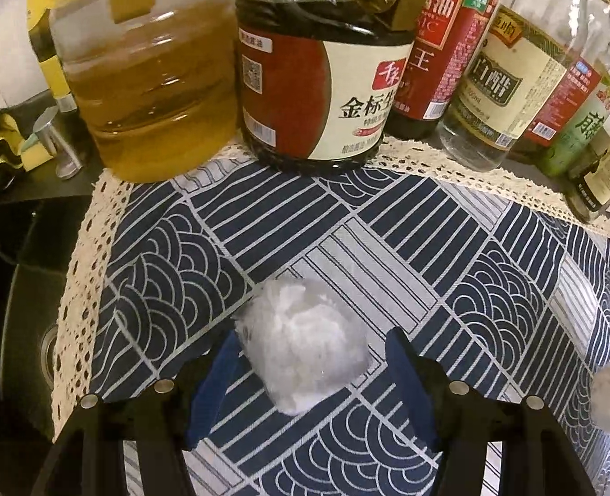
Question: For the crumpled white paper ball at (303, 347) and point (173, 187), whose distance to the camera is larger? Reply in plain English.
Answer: Point (173, 187) is the farther one.

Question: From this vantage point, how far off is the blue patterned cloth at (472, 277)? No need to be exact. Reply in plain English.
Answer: Roughly 0.16 metres.

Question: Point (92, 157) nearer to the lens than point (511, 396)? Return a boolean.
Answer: false

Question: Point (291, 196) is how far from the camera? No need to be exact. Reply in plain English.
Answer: That's 0.17 metres.

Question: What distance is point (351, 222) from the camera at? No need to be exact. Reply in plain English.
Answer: 0.17 metres, roughly.

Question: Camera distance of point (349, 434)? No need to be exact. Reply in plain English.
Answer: It's 0.12 metres away.

